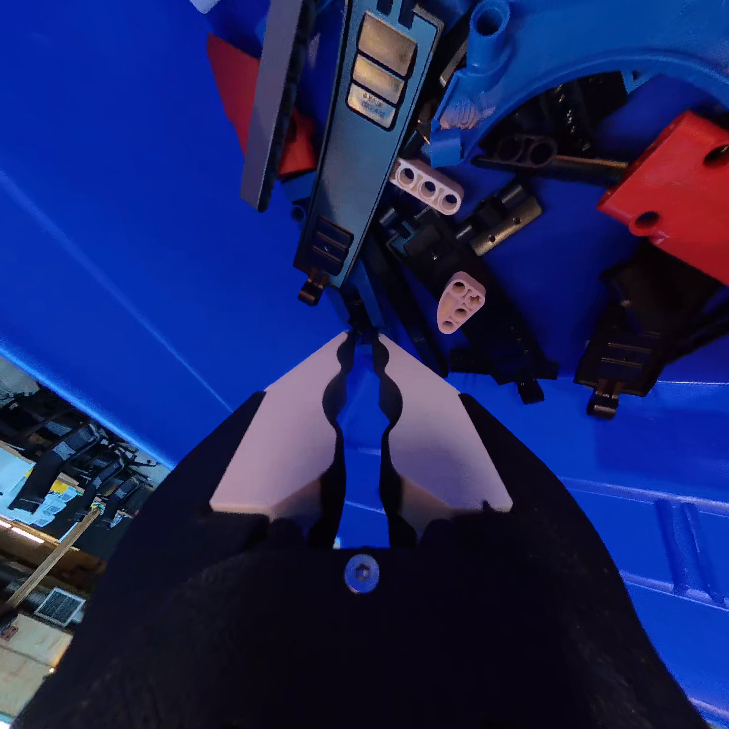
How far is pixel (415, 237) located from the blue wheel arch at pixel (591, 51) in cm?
6.1 centimeters.
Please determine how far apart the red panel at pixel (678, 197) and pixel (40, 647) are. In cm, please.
658.2 centimeters.
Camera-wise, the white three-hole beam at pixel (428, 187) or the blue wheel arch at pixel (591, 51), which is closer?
The blue wheel arch.
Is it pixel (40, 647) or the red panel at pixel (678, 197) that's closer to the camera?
The red panel at pixel (678, 197).
